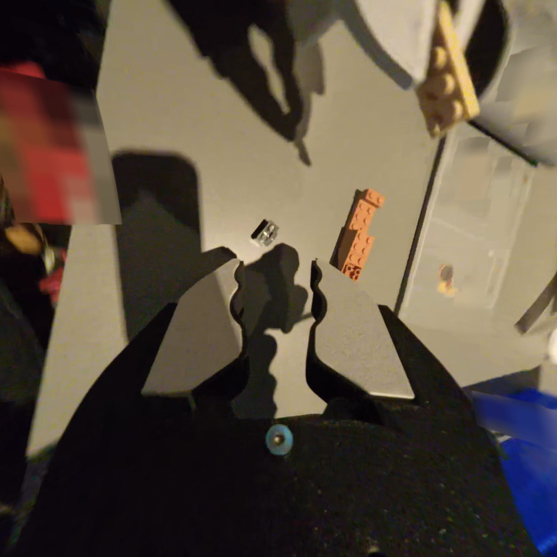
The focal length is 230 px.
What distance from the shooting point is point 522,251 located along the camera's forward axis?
0.255 m

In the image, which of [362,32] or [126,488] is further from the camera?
[362,32]

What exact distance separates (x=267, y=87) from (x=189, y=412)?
18.7cm

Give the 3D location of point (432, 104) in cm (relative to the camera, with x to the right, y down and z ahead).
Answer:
(5.1, -5.8, 7.8)

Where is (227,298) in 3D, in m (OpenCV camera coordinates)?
(-0.021, 0.008, 0.095)

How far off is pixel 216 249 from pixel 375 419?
129 mm

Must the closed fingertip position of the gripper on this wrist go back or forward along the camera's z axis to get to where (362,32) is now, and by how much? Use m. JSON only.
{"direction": "back", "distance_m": 0.074}

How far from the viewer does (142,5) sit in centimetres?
12.9

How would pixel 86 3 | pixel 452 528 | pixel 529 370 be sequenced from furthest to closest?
pixel 529 370 > pixel 86 3 > pixel 452 528

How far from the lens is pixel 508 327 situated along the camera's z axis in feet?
0.864

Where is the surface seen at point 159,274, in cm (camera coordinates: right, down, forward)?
(-7.5, -0.3, 14.7)

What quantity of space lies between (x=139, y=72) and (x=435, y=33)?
0.480 feet

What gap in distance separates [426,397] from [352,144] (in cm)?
17.7

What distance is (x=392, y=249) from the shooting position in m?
0.201

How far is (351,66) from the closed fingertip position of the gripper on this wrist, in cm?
15.7

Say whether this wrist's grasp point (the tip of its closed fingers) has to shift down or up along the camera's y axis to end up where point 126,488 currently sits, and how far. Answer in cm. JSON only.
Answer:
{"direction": "down", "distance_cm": 4.8}

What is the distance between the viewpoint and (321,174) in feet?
0.567

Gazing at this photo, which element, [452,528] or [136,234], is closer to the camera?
[452,528]

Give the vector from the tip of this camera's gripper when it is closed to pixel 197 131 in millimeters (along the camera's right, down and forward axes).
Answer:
(-50, -81, 0)

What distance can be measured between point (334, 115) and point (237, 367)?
0.185m

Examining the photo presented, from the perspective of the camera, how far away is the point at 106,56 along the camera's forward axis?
0.414 ft

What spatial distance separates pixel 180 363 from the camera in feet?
0.227

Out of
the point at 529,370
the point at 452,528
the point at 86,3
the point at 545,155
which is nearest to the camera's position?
the point at 452,528

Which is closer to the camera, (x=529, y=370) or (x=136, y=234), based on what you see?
(x=136, y=234)

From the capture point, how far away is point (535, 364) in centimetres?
28.9

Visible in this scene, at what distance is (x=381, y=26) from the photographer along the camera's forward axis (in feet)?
0.220

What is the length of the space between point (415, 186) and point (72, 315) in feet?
0.868
